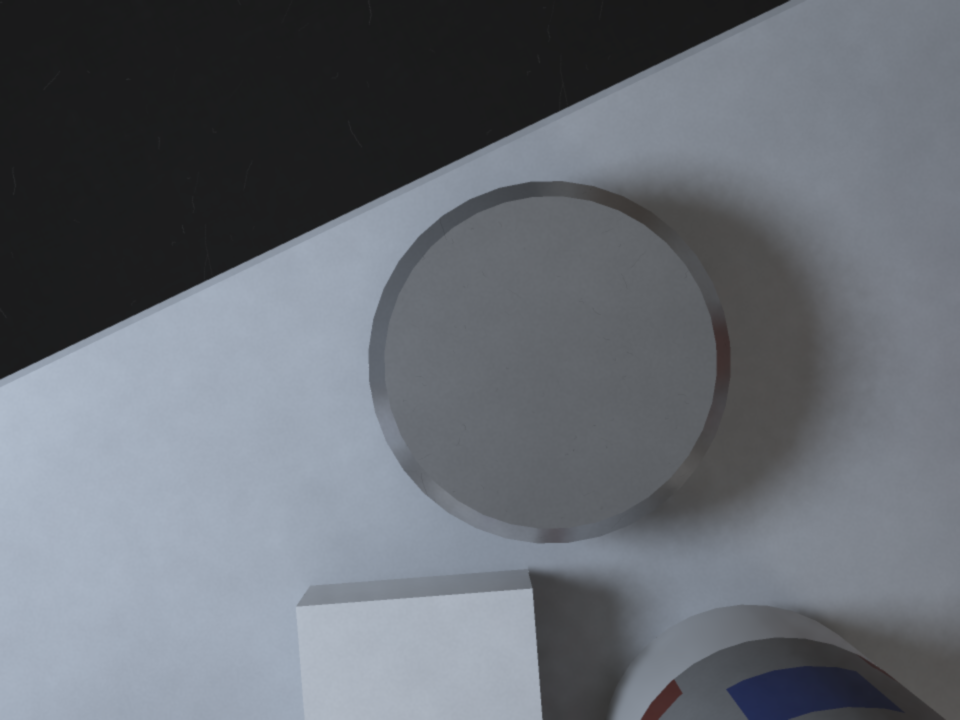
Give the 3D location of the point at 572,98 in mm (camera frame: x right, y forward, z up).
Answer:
(86, 1272, 242)

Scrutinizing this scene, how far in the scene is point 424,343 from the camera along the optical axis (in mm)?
317

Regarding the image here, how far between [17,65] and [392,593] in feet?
3.52

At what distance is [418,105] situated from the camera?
1.27 metres

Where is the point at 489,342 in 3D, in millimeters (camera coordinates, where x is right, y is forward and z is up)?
(2, 318, 4)

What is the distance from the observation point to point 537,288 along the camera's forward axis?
12.50 inches

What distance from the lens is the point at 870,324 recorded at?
353mm

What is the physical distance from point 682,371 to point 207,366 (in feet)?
0.40

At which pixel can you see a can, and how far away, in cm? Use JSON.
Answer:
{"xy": [549, 362], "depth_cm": 31.8}

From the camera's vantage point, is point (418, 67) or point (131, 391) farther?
point (418, 67)

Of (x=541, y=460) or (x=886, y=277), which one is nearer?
(x=541, y=460)

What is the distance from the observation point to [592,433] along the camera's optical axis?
1.043ft

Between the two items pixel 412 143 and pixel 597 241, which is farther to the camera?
pixel 412 143

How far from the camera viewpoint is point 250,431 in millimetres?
353

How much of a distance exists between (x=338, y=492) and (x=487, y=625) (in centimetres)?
5.5

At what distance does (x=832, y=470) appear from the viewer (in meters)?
0.35

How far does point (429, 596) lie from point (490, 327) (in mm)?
65

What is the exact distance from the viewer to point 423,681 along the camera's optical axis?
325mm
